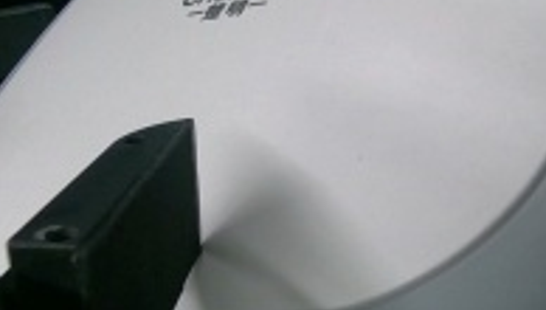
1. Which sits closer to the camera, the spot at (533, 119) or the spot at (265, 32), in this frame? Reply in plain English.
Out of the spot at (533, 119) and the spot at (265, 32), closest to the camera is the spot at (533, 119).
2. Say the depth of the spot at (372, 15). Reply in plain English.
The estimated depth of the spot at (372, 15) from the camera is 4.9 inches.
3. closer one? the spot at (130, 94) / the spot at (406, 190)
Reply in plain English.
Out of the spot at (130, 94) and the spot at (406, 190), closest to the camera is the spot at (406, 190).
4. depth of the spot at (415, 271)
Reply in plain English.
The spot at (415, 271) appears at a camera distance of 3.1 inches.
